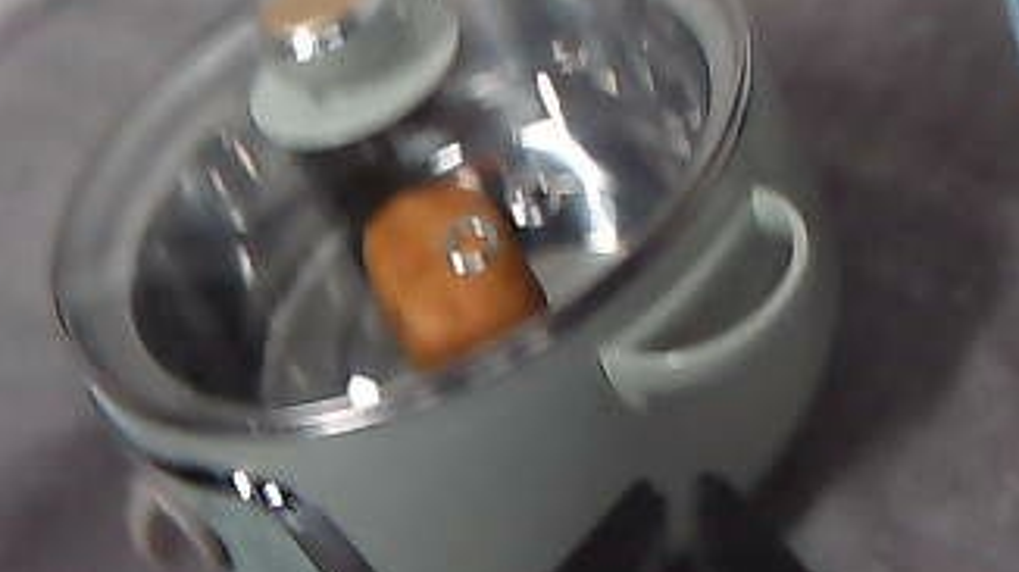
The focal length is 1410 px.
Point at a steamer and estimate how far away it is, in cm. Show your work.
Location: (457, 286)
Edge pixels: (114, 421), (785, 130)
Apparent size = √((785 − 114)² + (421 − 130)²) = 731 px
Physical size ≈ 22.1 cm
Depth = focal length × physical size ÷ apparent size = 1410 × 22.1 ÷ 731 = 42.6 cm
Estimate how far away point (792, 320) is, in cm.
40.5
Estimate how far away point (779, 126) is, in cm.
45.3
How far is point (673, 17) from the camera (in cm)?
48.6
